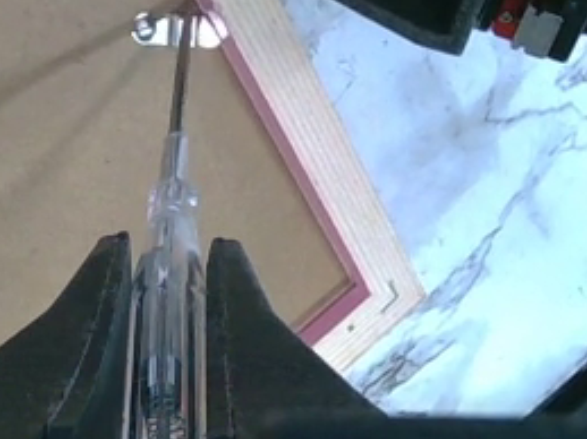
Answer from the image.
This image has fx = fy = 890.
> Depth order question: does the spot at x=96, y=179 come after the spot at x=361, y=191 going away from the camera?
no
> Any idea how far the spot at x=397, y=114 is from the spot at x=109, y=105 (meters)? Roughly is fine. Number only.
0.10
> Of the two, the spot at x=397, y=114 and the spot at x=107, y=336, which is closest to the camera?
spot at x=107, y=336
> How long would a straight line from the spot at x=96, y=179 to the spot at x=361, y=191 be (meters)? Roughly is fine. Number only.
0.07
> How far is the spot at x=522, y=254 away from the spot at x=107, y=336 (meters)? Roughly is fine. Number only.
0.24
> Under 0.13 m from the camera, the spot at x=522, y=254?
no
